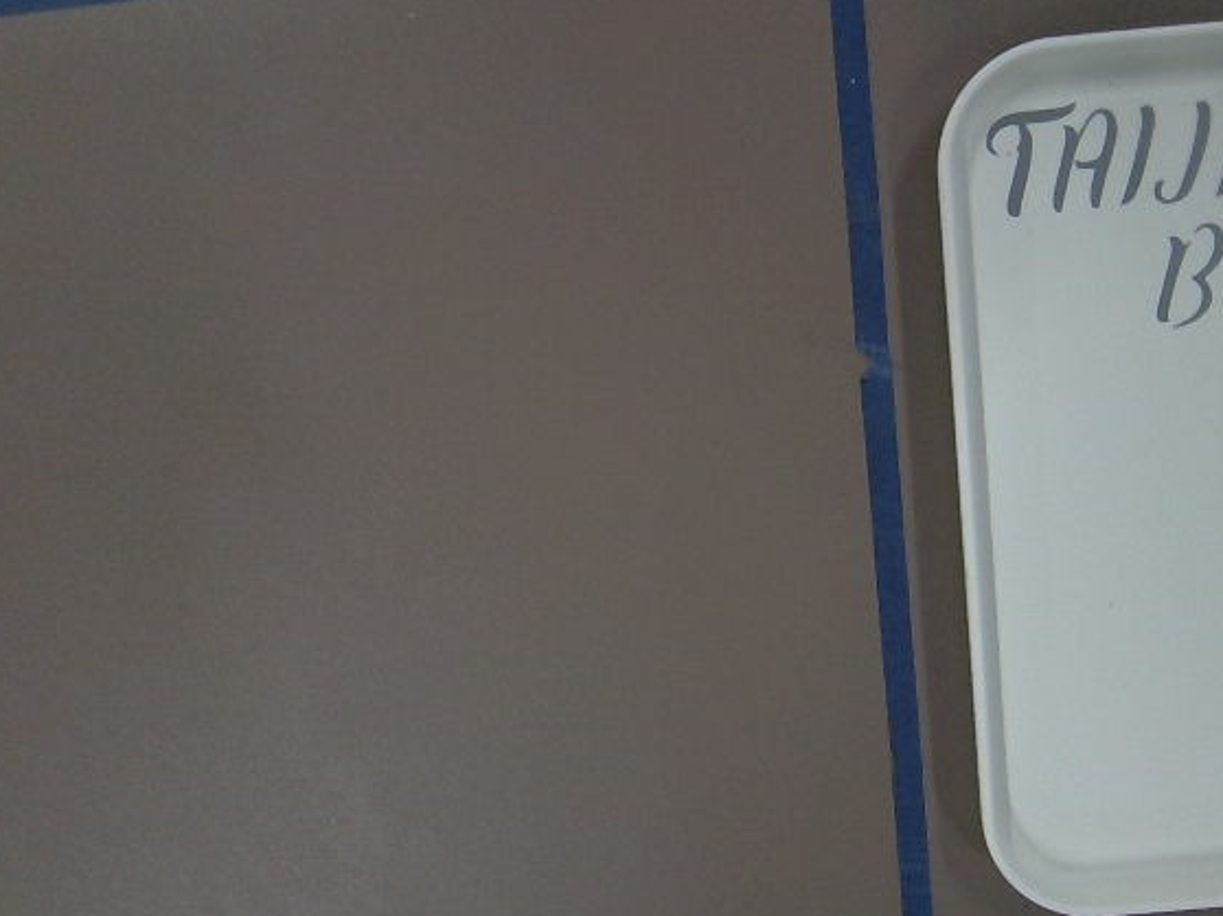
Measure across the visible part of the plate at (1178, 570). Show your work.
Physical size ≈ 26.7 cm
Opposite edges: (1155, 29), (1155, 912)
Size in pixels = 912 - 29 = 883 px
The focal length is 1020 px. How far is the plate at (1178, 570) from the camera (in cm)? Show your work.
Depth = focal length * physical size / size in pixels = 1020 * 26.7 / 883 = 30.8 cm
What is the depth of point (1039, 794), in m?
0.32
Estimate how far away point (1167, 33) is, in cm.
29.0
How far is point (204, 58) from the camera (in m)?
0.31
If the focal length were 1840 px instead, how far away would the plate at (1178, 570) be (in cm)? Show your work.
Depth = focal length * physical size / size in pixels = 1840 * 26.7 / 883 = 55.6 cm
